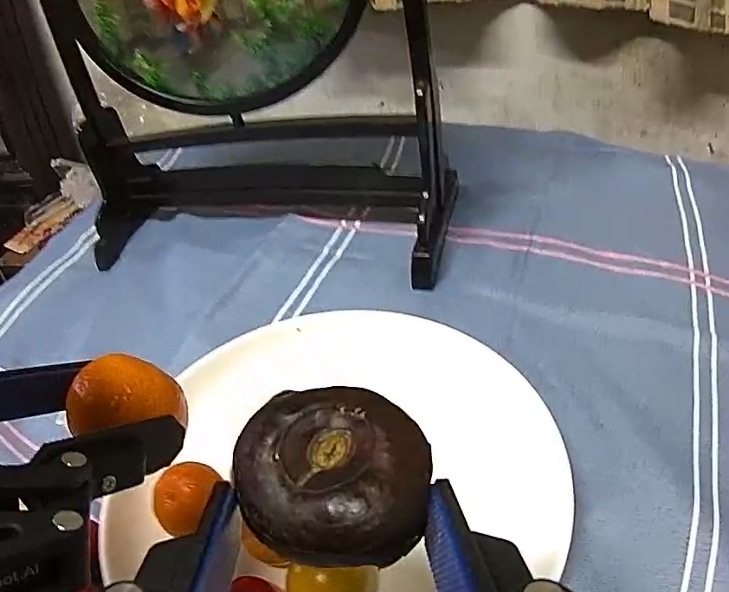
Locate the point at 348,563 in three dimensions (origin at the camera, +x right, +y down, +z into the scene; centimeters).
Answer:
(-0.3, 5.6, 10.2)

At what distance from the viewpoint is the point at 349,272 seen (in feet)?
1.453

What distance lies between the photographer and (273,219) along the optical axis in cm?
51.0

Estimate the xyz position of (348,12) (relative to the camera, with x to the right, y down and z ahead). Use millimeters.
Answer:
(-9, -211, 356)

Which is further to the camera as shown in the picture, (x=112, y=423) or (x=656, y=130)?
(x=656, y=130)

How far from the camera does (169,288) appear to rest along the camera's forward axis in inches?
17.83

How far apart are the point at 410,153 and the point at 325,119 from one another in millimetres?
164

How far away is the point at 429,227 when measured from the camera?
413mm

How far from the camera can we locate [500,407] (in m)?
0.291

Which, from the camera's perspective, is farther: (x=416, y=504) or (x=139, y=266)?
(x=139, y=266)

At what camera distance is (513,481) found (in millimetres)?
262

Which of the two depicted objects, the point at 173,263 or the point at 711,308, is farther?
the point at 173,263

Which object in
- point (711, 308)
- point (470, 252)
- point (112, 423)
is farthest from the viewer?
point (470, 252)

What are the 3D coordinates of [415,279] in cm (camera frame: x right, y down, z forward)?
(3.9, -1.3, 41.4)

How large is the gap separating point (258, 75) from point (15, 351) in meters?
0.336

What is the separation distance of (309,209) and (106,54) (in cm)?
25.4

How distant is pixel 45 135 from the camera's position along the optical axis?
1346 millimetres

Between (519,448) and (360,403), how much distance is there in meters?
0.185

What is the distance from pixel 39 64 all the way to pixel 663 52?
1.589 m

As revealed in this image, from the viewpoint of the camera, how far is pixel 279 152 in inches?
24.00

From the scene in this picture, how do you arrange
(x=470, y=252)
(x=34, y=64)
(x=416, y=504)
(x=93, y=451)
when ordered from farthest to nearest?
(x=34, y=64) → (x=470, y=252) → (x=93, y=451) → (x=416, y=504)

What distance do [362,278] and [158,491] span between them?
9.42 inches

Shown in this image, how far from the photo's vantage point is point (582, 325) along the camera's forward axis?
13.52 inches
